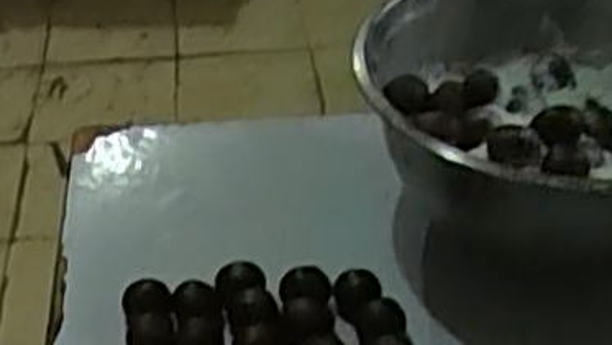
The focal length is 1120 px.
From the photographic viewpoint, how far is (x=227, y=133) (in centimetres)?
94.5

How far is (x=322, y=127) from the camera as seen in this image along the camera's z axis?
0.96 metres

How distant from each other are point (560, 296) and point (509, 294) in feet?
0.13

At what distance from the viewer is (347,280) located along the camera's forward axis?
0.82 metres

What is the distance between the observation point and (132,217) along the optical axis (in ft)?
2.91

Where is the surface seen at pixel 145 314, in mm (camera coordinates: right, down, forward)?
(-113, 100, 782)

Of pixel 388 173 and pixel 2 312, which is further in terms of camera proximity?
pixel 2 312

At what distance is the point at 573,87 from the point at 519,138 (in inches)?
7.21

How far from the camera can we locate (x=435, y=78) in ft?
3.17

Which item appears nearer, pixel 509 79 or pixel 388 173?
pixel 388 173

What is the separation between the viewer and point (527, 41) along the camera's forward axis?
100.5cm

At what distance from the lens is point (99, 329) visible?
30.58 inches

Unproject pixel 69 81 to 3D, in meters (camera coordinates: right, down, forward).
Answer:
(-0.501, -0.193, 2.341)

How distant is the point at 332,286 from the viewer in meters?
0.81

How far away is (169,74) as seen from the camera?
2.46 meters

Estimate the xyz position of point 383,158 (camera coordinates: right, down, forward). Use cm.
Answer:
(6.0, -1.1, 88.4)

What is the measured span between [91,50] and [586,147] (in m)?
1.69

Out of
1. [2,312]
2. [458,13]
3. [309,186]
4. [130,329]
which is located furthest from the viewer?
[2,312]

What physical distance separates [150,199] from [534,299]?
0.31 metres

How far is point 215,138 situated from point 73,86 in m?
1.47

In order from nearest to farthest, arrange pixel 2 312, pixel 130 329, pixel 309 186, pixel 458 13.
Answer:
pixel 130 329
pixel 309 186
pixel 458 13
pixel 2 312

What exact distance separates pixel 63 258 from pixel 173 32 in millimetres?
1766

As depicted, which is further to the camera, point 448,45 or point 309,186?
point 448,45
